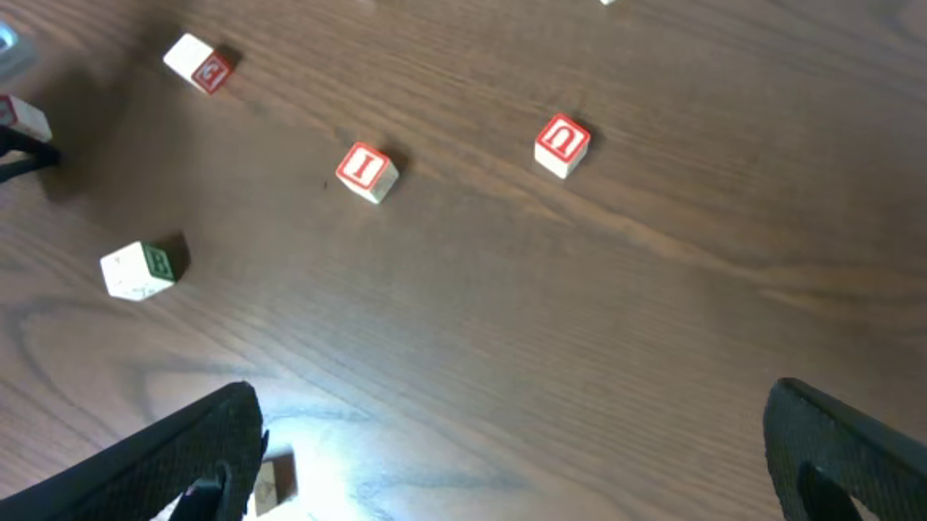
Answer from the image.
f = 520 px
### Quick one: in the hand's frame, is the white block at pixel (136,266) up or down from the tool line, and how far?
Move the gripper 10.3 centimetres down.

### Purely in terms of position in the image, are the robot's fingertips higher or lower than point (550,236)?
The robot's fingertips are lower in the image.

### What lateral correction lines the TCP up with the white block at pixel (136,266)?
26.4 centimetres to the left, approximately.

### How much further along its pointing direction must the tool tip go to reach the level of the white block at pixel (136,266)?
Roughly 24.8 centimetres.

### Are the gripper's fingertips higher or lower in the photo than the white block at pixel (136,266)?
The gripper's fingertips are lower in the photo.

